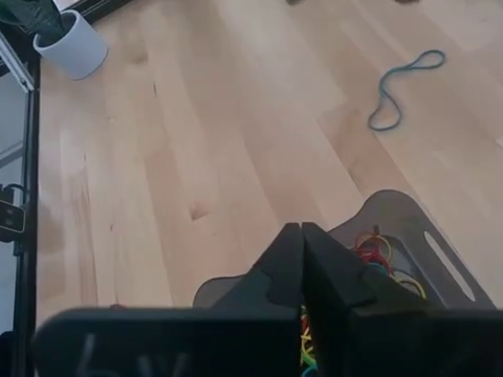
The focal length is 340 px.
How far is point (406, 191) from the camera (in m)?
0.34
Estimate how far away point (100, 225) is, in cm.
45.2
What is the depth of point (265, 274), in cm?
7.0
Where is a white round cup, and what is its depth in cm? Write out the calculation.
Location: (72, 46)
Endpoints: (53, 65), (92, 26)
Span in pixels = √((92 − 53)² + (65 − 26)²) = 55 px
Physical span ≈ 9.6 cm
Distance = focal length × physical span ÷ span in pixels = 340 × 9.6 ÷ 55 = 59.3 cm
